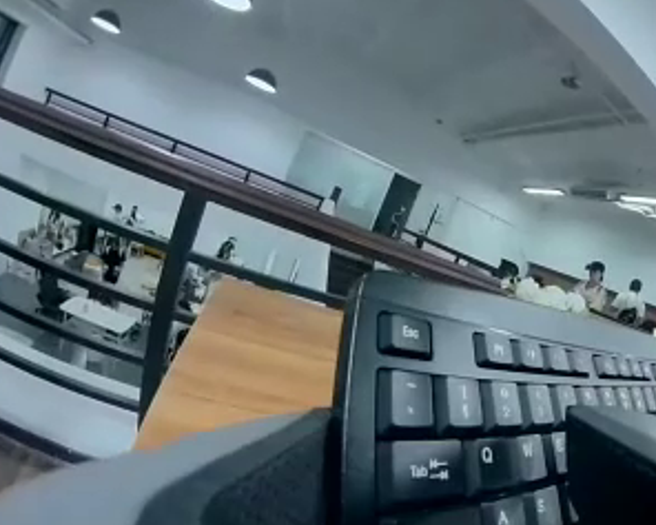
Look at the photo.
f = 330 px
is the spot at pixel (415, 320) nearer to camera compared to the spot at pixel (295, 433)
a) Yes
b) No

b)

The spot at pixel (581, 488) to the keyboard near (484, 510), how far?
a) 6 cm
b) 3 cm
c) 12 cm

b)

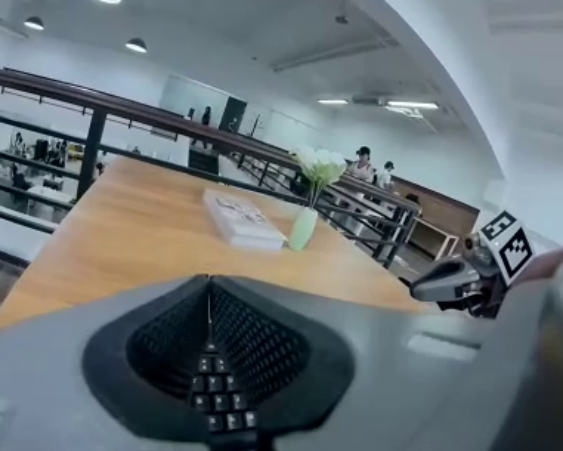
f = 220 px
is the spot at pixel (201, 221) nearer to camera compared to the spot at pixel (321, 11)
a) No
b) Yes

b)

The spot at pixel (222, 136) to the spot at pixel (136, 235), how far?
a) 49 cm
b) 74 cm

b)

